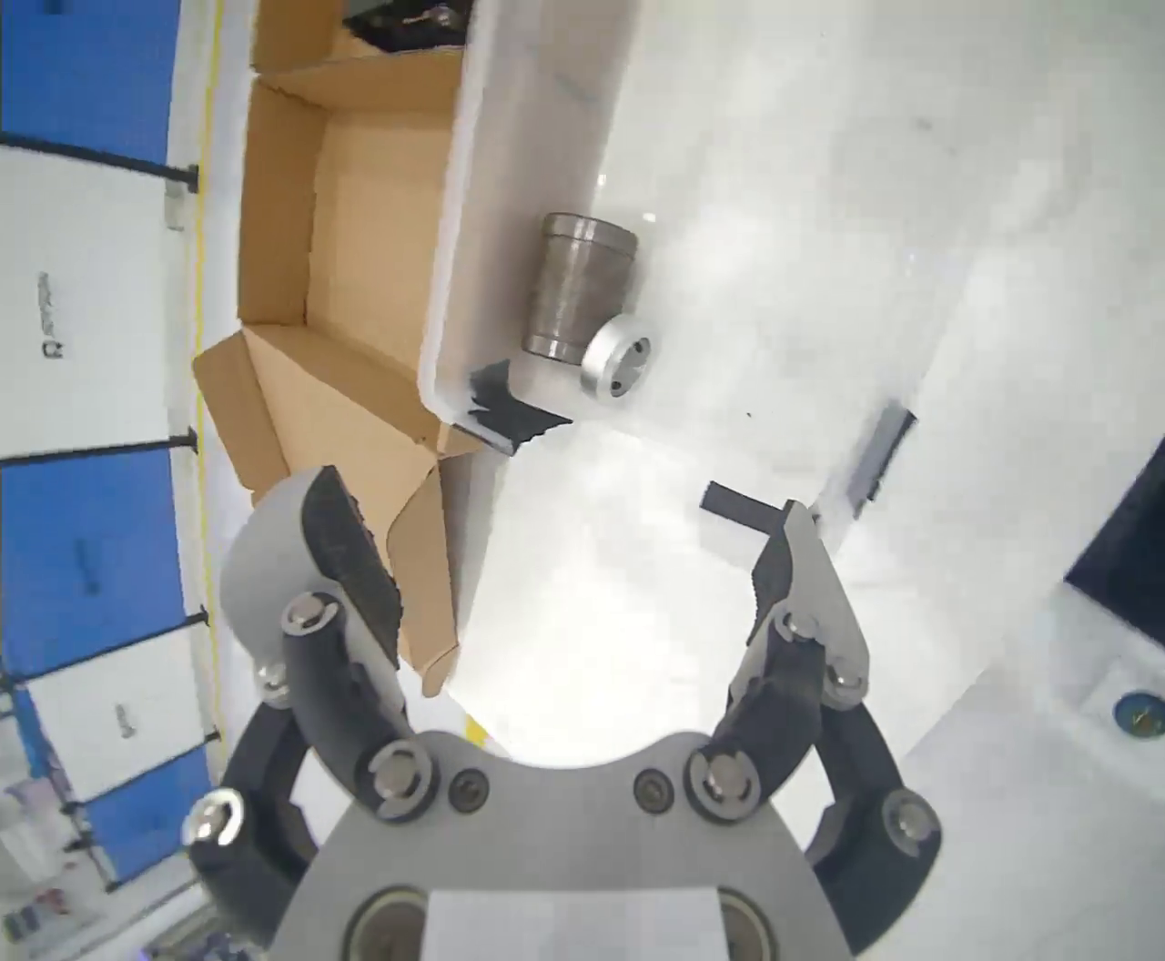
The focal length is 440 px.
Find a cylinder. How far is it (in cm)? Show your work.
Location: (584, 278)
Edge pixels: (564, 362), (593, 219)
Apparent size = √((593 − 564)² + (362 − 219)²) = 146 px
Real size ≈ 7.0 cm
Distance = focal length × real size / apparent size = 440 × 7.0 / 146 = 21.1 cm
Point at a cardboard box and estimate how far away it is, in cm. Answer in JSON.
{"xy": [346, 141], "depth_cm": 37.0}
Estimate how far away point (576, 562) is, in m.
0.313
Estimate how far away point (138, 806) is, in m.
3.202
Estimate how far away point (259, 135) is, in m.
0.359
